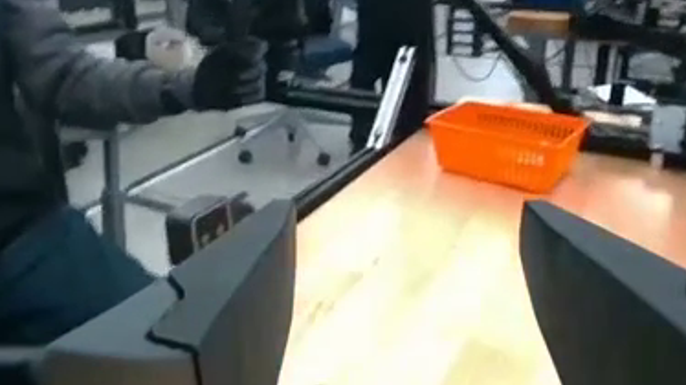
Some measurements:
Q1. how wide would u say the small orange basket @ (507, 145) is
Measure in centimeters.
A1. 15.2 cm.

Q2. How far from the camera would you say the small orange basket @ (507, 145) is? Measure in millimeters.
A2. 618 mm.

